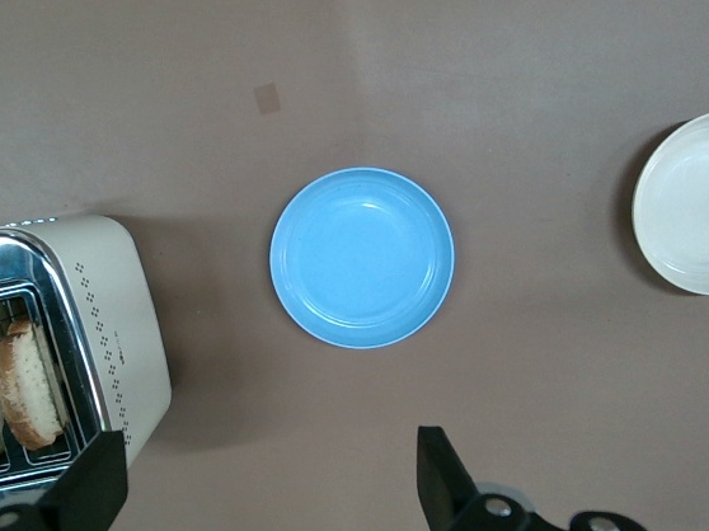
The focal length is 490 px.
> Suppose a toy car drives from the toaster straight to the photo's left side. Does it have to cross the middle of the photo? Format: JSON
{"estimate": "no"}
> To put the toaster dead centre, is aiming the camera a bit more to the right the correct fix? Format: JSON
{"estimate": "no"}
